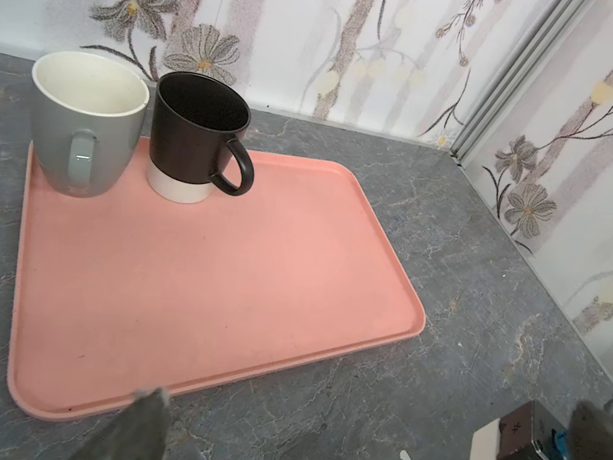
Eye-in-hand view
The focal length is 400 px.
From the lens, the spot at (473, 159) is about 35 inches away.
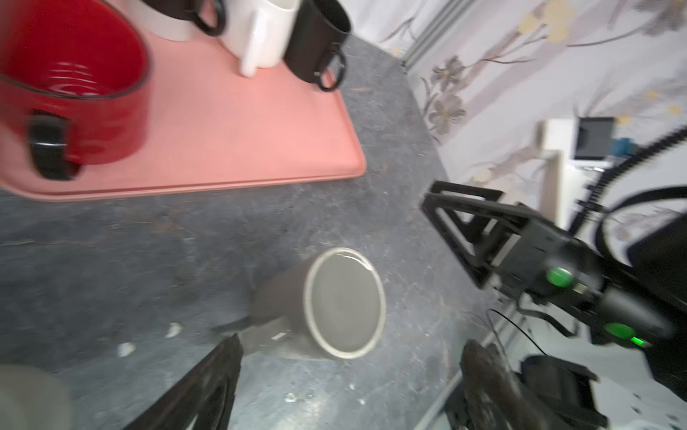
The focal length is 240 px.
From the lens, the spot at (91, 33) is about 7 inches away.
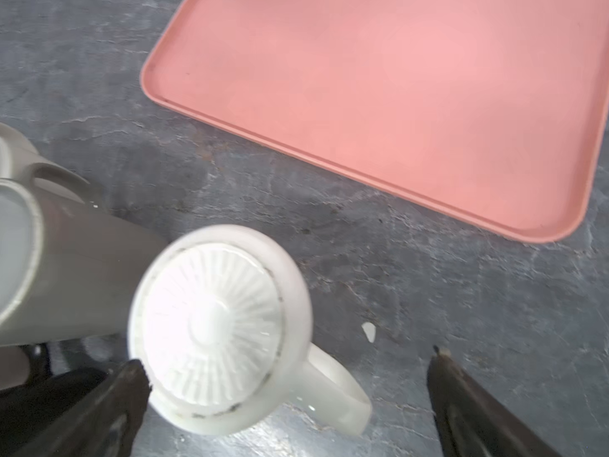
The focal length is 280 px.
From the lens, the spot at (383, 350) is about 8 inches away.
